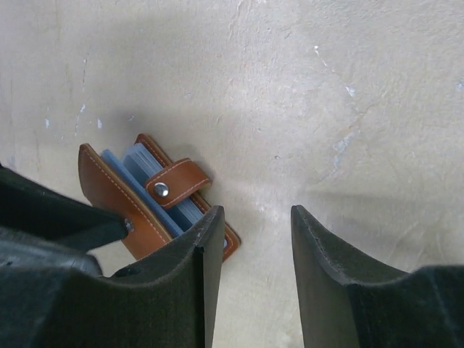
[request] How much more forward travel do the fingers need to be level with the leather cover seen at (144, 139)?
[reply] 7 cm
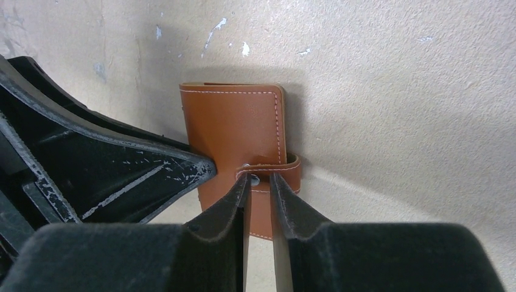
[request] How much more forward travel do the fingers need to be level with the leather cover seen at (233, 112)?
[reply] 3 cm
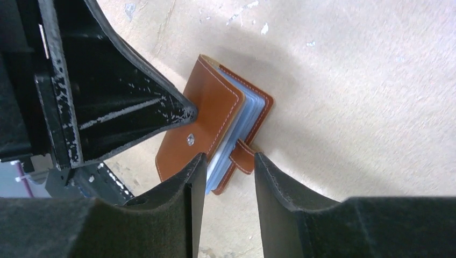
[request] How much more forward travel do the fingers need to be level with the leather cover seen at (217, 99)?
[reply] 3 cm
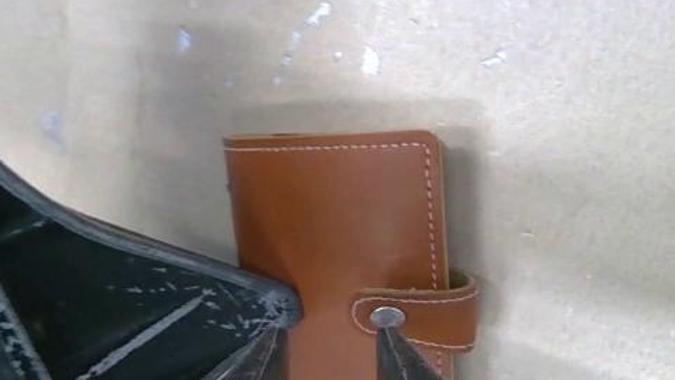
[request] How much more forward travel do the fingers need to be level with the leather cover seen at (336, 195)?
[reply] 5 cm
